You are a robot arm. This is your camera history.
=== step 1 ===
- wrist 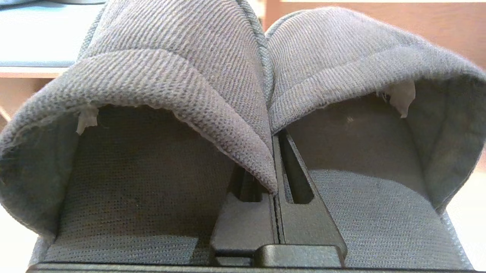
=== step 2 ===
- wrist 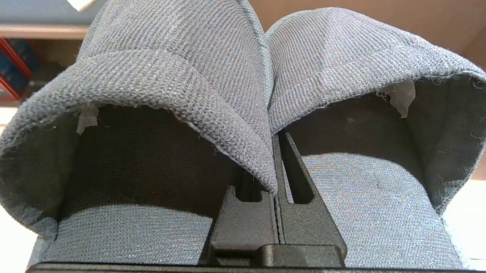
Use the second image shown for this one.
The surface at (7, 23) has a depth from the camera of fifty-six centimetres.
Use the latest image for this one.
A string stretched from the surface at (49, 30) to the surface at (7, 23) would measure ten centimetres.
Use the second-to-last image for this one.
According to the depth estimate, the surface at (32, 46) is sixty-seven centimetres from the camera.
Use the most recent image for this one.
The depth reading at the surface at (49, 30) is fifty-six centimetres.
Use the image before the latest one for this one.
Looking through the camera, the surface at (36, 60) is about sixty-seven centimetres away.
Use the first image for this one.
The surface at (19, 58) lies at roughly sixty-six centimetres from the camera.
